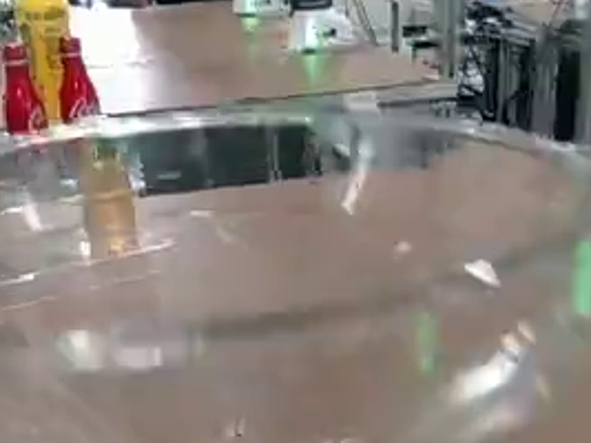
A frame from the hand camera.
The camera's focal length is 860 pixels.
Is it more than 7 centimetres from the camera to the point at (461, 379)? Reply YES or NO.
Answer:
YES.
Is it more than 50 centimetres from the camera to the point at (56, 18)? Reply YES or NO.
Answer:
YES.
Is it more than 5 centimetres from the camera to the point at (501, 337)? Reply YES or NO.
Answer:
YES.
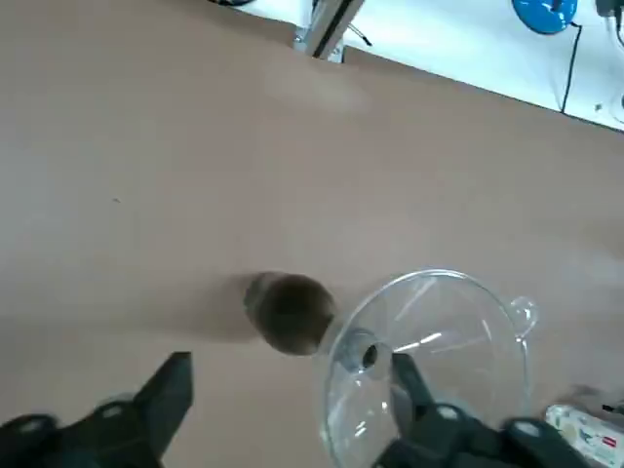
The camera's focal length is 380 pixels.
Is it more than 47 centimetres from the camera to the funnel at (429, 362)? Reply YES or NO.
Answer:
NO.
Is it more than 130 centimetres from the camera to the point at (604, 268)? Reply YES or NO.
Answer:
NO.
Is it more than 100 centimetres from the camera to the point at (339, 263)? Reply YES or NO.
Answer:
NO.
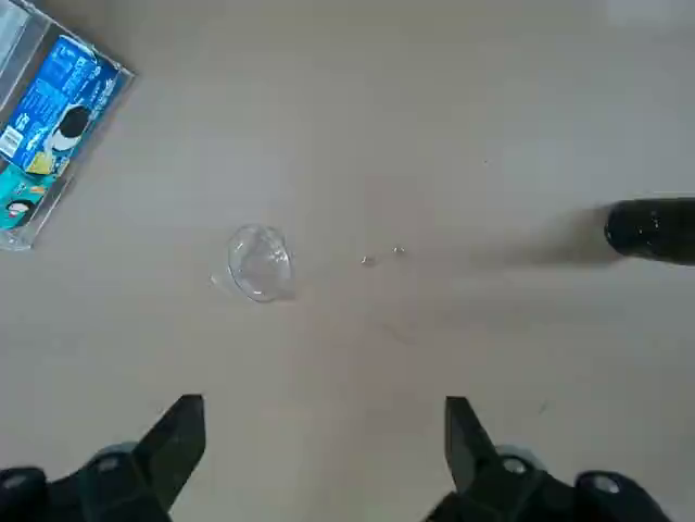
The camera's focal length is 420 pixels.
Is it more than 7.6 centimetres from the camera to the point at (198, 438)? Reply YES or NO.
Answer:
YES.
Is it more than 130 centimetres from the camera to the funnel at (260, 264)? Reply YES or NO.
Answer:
NO.
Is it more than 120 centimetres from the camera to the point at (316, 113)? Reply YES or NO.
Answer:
NO.
